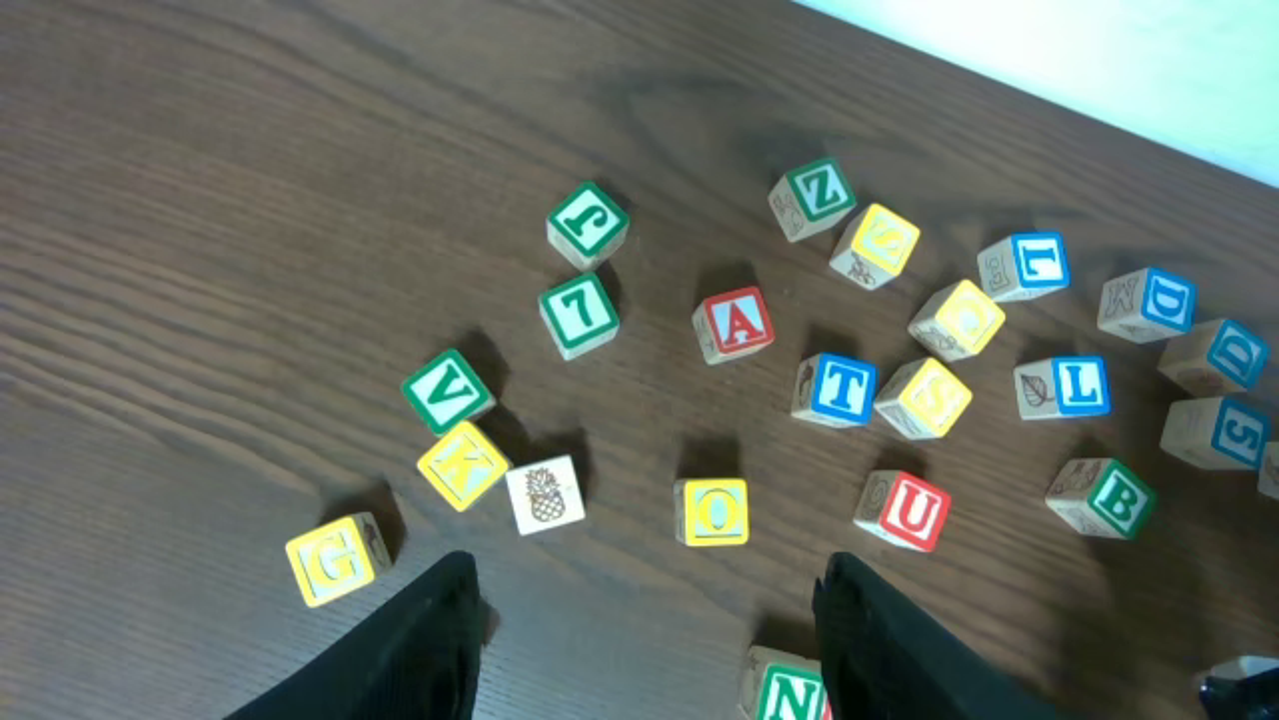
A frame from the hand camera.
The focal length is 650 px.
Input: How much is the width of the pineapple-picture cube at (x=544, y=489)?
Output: 1.2 inches.
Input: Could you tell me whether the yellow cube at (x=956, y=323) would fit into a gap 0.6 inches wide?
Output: No.
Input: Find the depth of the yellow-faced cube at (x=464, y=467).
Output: 11.5 inches.
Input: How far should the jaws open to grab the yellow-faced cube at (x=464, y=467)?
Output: 1.2 inches.
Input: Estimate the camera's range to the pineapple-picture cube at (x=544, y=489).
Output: 11.6 inches.
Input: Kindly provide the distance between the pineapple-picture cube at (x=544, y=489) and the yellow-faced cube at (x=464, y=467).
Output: 1.5 inches.
